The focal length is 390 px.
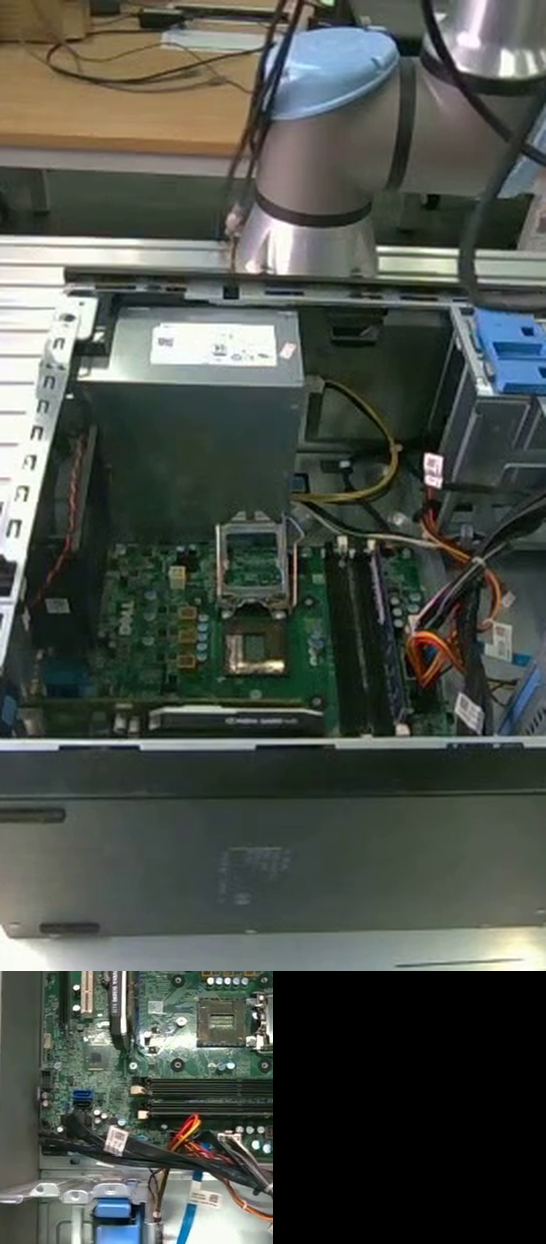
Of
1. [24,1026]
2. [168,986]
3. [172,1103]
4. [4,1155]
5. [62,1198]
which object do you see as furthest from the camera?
[168,986]

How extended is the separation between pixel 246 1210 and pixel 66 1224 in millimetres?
160

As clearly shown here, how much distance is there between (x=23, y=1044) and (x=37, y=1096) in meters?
0.056

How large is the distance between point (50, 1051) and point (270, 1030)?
0.191 metres

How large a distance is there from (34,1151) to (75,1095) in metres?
0.059

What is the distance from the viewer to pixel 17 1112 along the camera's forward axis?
0.263 meters

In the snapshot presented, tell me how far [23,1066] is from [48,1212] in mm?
139

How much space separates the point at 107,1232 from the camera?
190mm

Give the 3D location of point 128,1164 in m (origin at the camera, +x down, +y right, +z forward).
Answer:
(0.040, -0.006, 0.272)

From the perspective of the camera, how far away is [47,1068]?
342 mm

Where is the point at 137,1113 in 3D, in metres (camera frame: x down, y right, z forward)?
(0.006, 0.001, 0.331)

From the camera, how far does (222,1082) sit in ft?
1.086

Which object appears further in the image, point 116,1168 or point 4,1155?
point 116,1168

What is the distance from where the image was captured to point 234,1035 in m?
0.340

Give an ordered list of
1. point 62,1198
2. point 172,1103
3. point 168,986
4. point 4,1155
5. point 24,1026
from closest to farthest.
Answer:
point 62,1198, point 4,1155, point 24,1026, point 172,1103, point 168,986

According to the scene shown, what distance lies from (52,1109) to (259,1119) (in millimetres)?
180

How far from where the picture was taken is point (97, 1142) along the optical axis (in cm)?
26.9

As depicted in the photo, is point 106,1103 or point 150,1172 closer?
point 150,1172

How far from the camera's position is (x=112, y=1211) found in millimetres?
187

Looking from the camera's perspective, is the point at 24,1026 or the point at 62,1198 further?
the point at 24,1026

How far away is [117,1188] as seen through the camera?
191mm

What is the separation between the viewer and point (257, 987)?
344mm

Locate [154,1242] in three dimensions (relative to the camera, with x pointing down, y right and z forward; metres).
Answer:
(0.075, 0.010, 0.209)
